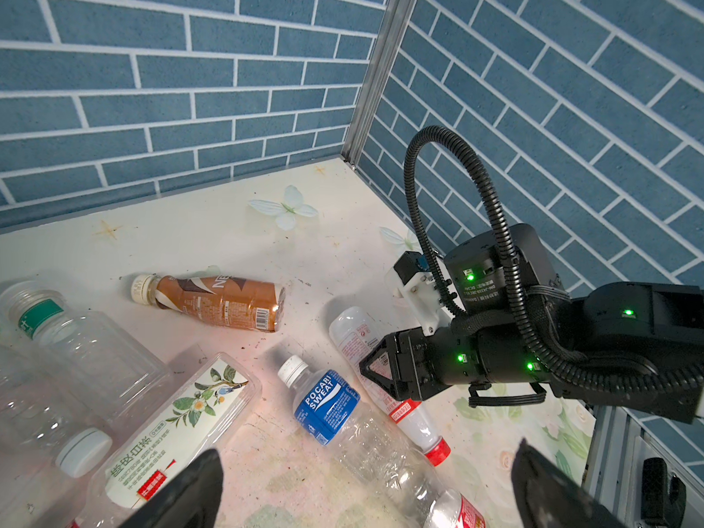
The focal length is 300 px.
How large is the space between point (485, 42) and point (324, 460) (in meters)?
0.618

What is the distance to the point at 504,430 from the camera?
41.6 centimetres

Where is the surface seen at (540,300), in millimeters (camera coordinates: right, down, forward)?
(134, 25, 202)

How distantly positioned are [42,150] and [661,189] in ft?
2.565

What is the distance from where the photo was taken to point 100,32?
1.114 feet

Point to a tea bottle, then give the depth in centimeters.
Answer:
[192,412], 26.3 centimeters

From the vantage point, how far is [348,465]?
12.50 inches

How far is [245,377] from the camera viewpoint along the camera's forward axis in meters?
0.295

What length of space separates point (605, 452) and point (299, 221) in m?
0.635

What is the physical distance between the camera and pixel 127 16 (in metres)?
0.345

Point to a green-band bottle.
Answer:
(39, 315)

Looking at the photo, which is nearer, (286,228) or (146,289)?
(146,289)

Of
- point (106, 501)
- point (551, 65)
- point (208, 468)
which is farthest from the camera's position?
point (551, 65)

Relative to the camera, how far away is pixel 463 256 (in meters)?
0.233

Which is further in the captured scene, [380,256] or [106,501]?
[380,256]

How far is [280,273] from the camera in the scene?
458mm

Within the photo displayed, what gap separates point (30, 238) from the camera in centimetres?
37.7

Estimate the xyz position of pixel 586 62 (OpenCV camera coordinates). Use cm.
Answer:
(32.4, -25.7, 41.4)

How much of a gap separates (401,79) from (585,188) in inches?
15.41

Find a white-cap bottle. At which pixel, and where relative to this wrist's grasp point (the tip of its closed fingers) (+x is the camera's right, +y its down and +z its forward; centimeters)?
(83, 452), offset (-22.2, 8.5, 15.1)
